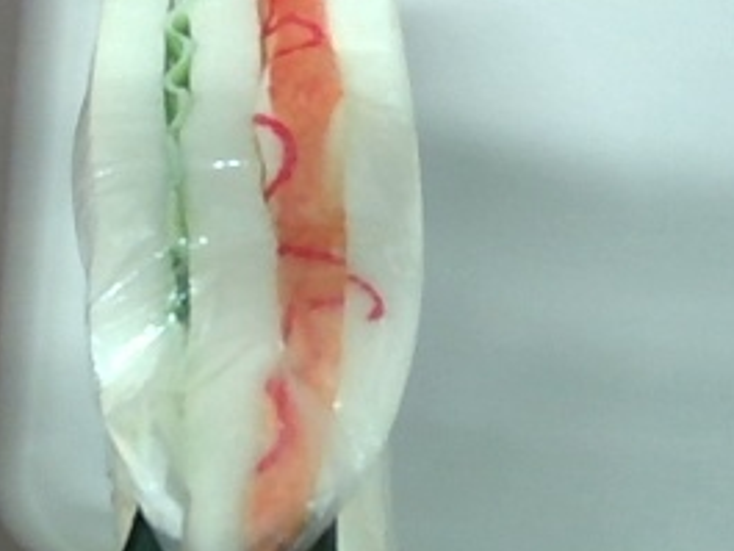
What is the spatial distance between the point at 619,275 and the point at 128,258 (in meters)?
0.221

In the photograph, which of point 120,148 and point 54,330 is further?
point 54,330

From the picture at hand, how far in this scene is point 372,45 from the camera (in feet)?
0.520

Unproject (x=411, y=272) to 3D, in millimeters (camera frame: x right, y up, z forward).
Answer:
(6, 1, 149)

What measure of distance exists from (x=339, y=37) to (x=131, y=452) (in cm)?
6.7

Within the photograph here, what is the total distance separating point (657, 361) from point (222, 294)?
231 mm

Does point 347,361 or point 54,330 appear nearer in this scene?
point 347,361

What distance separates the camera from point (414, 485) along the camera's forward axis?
359 millimetres

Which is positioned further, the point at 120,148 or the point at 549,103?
the point at 549,103

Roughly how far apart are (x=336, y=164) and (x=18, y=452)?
24.6 centimetres

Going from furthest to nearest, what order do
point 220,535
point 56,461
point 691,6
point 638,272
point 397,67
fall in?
point 56,461, point 638,272, point 691,6, point 397,67, point 220,535

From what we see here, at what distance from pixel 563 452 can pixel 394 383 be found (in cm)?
22.3

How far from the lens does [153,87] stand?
0.508 feet

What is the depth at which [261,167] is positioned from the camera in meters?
0.150

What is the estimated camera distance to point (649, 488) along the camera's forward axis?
1.177 feet

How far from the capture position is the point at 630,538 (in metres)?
0.364

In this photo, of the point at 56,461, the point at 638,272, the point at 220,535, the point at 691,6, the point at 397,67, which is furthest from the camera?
the point at 56,461

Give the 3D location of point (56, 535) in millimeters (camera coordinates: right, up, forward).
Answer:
(-104, -87, 365)

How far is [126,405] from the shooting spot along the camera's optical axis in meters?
0.140

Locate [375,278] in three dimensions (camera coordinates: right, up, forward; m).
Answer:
(0.001, 0.000, 0.147)

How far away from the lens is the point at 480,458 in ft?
1.169

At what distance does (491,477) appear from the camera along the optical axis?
0.358m

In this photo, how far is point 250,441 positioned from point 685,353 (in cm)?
23.7
